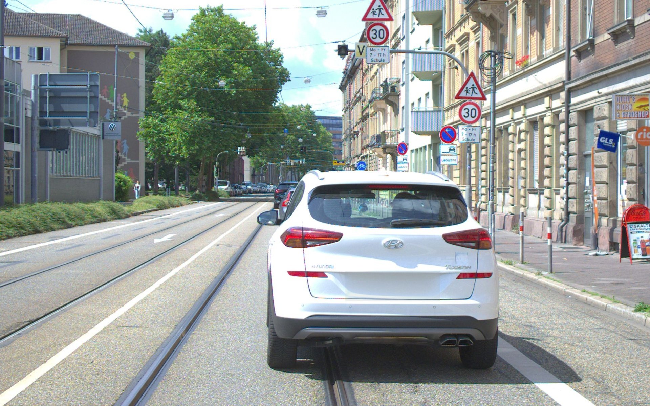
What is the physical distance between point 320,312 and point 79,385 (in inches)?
77.5

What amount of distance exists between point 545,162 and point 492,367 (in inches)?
1043

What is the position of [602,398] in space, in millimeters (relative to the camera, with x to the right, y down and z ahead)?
(2082, 1481, 8643)

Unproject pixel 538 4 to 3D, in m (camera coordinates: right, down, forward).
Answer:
(6.27, -5.64, 33.76)

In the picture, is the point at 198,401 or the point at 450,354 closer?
the point at 198,401

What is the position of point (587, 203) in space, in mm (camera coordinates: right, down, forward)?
(6531, 108, 28627)

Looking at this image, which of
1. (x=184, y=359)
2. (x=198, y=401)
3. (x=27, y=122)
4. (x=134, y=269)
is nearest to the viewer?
(x=198, y=401)

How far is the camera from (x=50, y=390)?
8509mm

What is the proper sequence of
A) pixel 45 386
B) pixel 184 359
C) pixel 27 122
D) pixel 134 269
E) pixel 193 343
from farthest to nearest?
pixel 27 122, pixel 134 269, pixel 193 343, pixel 184 359, pixel 45 386

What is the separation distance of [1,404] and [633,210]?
1979 centimetres

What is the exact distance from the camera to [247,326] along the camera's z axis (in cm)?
1276

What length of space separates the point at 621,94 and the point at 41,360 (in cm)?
1826

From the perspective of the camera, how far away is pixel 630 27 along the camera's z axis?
79.9ft

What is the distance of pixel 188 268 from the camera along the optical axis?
20494 millimetres

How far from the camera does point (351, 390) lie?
27.8ft

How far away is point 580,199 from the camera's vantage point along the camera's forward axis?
29.3 meters

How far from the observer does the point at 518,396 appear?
340 inches

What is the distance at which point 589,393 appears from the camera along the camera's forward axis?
8.71 m

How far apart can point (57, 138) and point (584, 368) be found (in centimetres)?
5004

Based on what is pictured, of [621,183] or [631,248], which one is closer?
[631,248]

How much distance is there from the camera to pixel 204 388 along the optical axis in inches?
348

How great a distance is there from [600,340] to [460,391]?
12.9ft

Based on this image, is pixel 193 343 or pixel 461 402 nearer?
pixel 461 402
